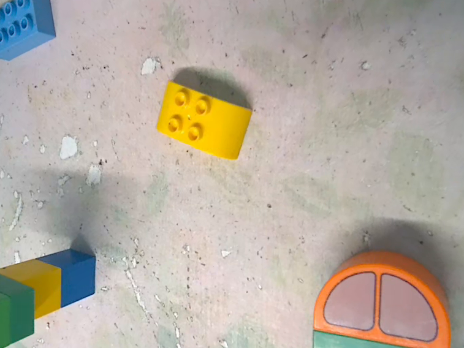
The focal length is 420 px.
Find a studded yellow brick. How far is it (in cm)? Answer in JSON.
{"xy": [199, 121], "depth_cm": 26.1}
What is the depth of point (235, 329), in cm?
28.8
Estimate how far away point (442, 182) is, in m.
0.213
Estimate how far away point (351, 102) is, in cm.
23.2
